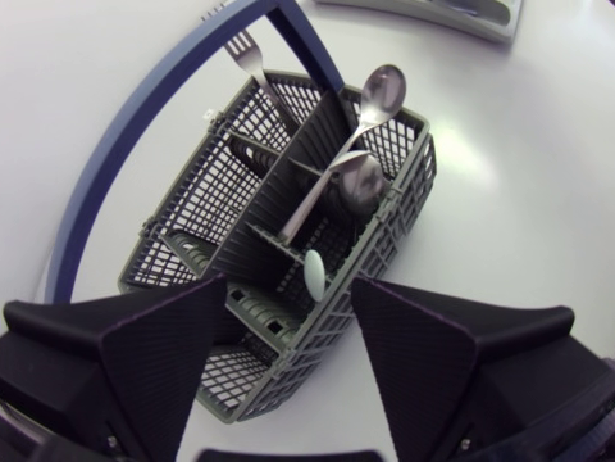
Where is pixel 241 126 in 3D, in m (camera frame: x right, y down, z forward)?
(-0.056, -0.088, 0.231)

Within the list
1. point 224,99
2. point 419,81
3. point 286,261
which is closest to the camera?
point 286,261

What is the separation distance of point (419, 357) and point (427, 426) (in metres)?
0.02

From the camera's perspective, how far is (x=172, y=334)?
2.78 inches

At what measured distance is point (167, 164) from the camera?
39.6cm

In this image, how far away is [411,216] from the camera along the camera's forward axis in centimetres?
21.3

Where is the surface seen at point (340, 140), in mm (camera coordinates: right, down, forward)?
(26, -70, 218)

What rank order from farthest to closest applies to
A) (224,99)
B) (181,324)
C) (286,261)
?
(224,99)
(286,261)
(181,324)

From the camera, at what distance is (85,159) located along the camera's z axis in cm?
48.8

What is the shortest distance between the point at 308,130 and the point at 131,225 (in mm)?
348

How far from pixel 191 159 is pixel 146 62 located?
19.21 inches

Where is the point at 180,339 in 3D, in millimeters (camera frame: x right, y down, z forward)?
(-36, 32, 75)

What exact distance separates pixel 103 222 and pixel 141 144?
0.519ft

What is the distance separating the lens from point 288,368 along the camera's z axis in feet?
0.50

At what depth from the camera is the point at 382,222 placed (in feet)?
0.49

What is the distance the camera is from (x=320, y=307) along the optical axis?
145mm

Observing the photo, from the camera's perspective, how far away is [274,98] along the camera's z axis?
0.22 meters

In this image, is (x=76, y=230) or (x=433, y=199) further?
(x=433, y=199)

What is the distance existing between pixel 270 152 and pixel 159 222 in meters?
0.10

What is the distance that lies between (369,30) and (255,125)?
25.7 centimetres

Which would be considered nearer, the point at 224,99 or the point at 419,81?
the point at 419,81

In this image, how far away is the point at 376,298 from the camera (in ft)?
0.32
